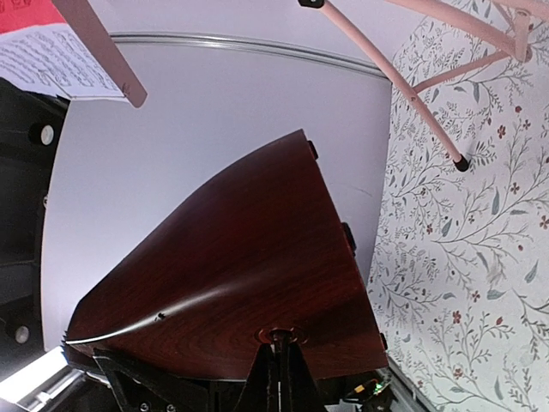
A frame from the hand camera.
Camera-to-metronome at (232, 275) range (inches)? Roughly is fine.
4
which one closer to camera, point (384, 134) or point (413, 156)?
point (413, 156)
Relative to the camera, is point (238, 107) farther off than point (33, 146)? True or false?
False
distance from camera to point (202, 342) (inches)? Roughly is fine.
4
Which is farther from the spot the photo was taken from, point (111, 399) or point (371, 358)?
point (111, 399)
